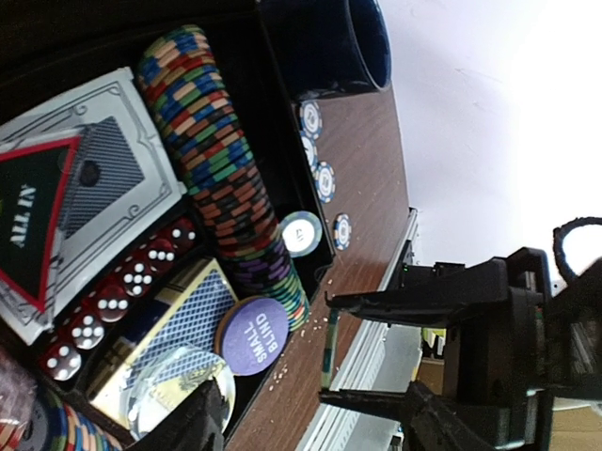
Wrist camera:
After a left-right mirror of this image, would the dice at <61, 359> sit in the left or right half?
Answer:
Right
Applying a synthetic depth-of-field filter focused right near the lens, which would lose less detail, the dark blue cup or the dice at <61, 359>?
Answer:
The dice
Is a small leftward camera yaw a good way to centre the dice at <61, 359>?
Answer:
Yes
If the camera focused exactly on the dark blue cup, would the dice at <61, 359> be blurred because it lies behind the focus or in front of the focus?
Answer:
In front of the focus
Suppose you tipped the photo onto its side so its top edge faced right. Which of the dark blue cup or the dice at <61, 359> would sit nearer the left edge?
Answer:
The dice
